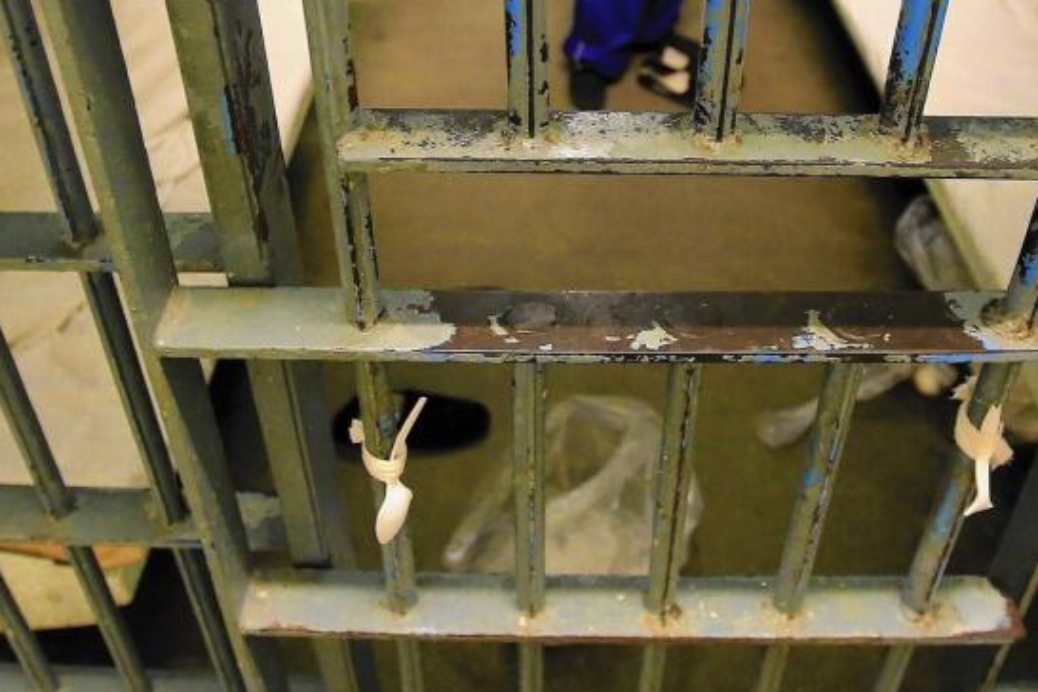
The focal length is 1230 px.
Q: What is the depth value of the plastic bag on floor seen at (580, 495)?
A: 6.1 feet
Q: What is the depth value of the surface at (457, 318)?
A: 3.6 feet
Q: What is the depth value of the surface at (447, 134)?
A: 3.3 feet
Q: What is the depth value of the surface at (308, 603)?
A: 4.2 feet
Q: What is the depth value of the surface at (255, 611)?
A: 4.2 feet
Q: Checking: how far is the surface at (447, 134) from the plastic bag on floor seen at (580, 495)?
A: 3.3 feet
